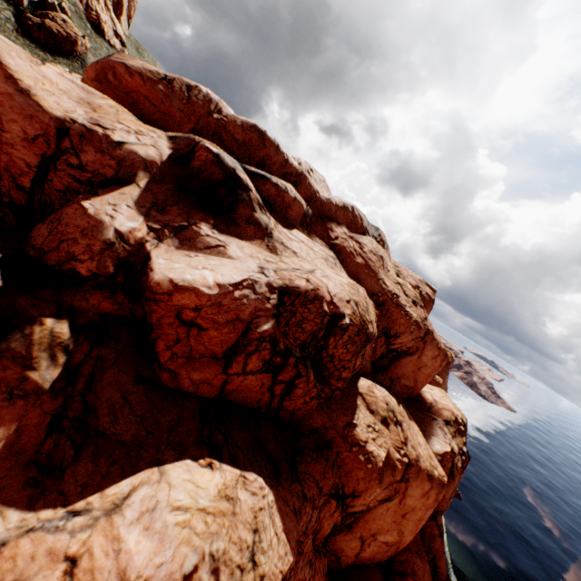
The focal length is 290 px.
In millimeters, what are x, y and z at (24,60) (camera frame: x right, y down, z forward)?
(-15396, -13343, 16844)

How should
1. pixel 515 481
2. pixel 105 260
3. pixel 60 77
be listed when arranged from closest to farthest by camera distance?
pixel 105 260 → pixel 60 77 → pixel 515 481

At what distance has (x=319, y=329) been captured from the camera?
17.8 meters

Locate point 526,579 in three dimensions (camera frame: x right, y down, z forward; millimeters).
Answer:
(32995, 40341, 40531)

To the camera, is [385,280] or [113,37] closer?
[385,280]

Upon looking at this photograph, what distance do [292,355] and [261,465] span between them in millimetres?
5690

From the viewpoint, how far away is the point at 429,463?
987 inches

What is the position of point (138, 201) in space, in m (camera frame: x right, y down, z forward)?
(-9.18, -5.40, 17.53)

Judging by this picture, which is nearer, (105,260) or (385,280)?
(105,260)

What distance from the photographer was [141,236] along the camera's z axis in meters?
16.5

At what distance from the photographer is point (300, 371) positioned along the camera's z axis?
16953 millimetres

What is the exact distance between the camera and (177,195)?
20156 millimetres

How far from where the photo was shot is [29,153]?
16375 mm

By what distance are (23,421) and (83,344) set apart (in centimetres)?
356

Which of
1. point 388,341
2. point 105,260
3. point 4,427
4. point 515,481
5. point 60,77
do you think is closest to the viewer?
point 4,427

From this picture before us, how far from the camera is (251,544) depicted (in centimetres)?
1122

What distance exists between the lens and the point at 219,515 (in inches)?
431

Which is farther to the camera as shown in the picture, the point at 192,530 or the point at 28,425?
the point at 28,425

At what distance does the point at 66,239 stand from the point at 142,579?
14580 millimetres

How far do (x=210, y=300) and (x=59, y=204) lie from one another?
11444 mm

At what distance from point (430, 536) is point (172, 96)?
163ft

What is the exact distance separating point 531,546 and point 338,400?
2237 inches

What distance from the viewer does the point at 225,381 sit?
1600cm
